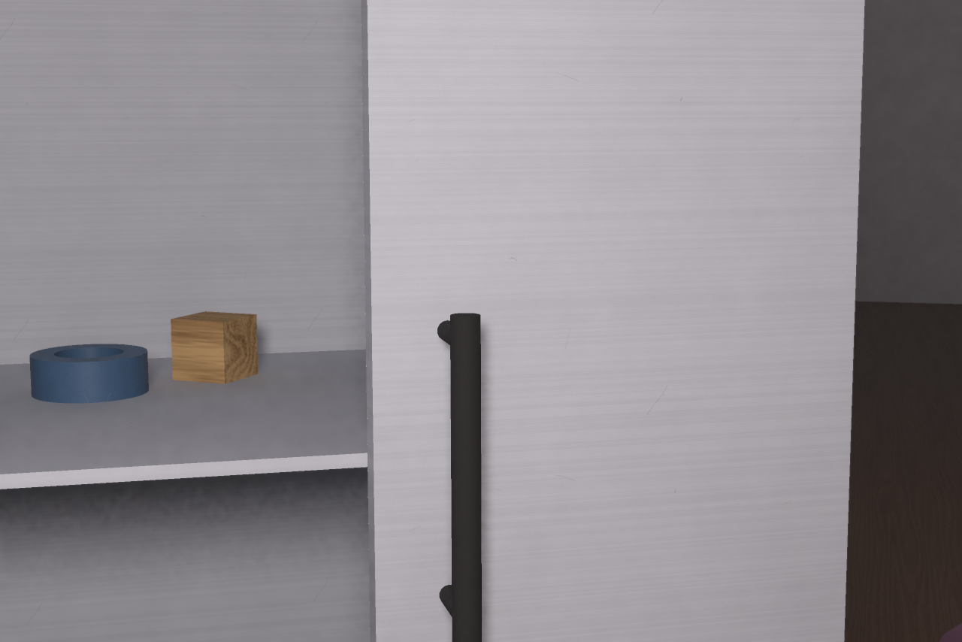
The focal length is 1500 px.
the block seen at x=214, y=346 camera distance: 72.9 centimeters
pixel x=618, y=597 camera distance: 59.9 centimeters
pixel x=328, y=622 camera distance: 85.0 centimeters
